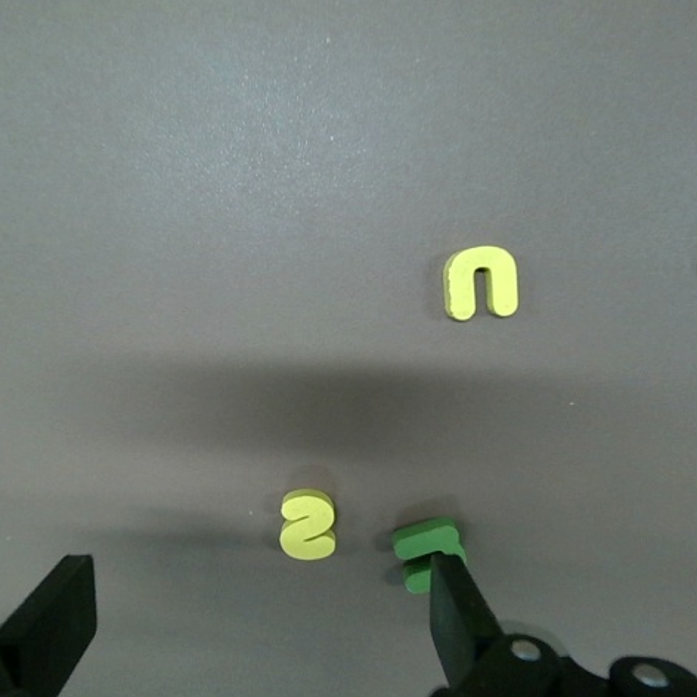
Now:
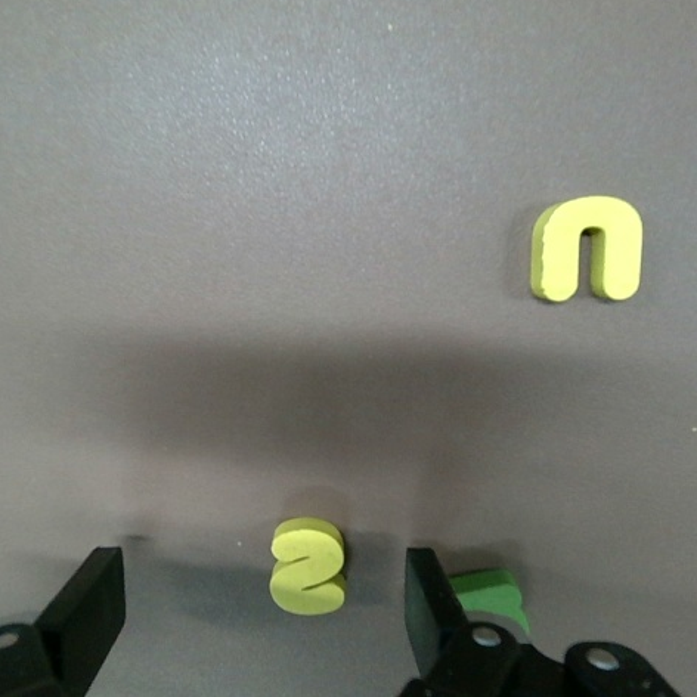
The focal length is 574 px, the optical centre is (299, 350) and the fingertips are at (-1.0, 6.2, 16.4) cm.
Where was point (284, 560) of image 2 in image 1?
[290, 519]
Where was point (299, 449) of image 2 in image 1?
[295, 438]
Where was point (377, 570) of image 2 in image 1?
[358, 524]
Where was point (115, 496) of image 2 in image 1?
[159, 484]
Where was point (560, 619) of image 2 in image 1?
[490, 550]
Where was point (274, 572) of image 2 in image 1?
[283, 528]
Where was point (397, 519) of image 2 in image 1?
[370, 485]
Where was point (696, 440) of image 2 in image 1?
[575, 412]
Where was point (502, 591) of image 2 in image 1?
[444, 531]
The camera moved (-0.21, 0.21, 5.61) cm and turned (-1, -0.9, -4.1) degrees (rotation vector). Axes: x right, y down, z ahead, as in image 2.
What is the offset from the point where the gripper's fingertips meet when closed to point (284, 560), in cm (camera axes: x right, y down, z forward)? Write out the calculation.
Same point in image 1: (290, 519)
Lens distortion: small
Without the rotation = (290, 519) rotated by (1, 0.9, 4.1) degrees = (287, 507)
Parallax in y = 507 - 560 = -53 px
Pixels from centre = 507 - 350 = 157 px
Depth = (focal length * move down - pixels from centre * move ahead) / parallax = (574 * 0.21 - 157 * 5.61) / (-53) = (120.54 - 880.77) / (-53) = -760.23 / (-53) = 14.3 cm
Right of the camera = (x - centre x) * depth / focal length = (284 - 299) * 14.3 / 574 = -0.4 cm
Down from the camera = (y - centre y) * depth / focal length = (560 - 350) * 14.3 / 574 = 5.2 cm
From the fingertips = (right, down, depth) - fingertips = (-0.4, 5.2, 14.3) - (-1.0, 6.2, 16.4) = (0.6, -1.0, -2.1) cm
Would closing now pinch that exact spot? maybe
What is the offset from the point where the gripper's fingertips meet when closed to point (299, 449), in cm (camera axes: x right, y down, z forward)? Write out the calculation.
Same point in image 1: (295, 438)
Lens distortion: small
Without the rotation = (295, 438) rotated by (1, 0.9, 4.1) degrees = (298, 428)
Parallax in y = 428 - 449 = -21 px
Pixels from centre = 428 - 350 = 78 px
Depth = (focal length * move down - pixels from centre * move ahead) / parallax = (574 * 0.21 - 78 * 5.61) / (-21) = (120.54 - 437.58) / (-21) = -317.04 / (-21) = 15.1 cm
Right of the camera = (x - centre x) * depth / focal length = (299 - 299) * 15.1 / 574 = 0.0 cm
Down from the camera = (y - centre y) * depth / focal length = (449 - 350) * 15.1 / 574 = 2.6 cm
From the fingertips = (right, down, depth) - fingertips = (0.0, 2.6, 15.1) - (-1.0, 6.2, 16.4) = (1.0, -3.6, -1.3) cm
Would closing now pinch that exact spot? no
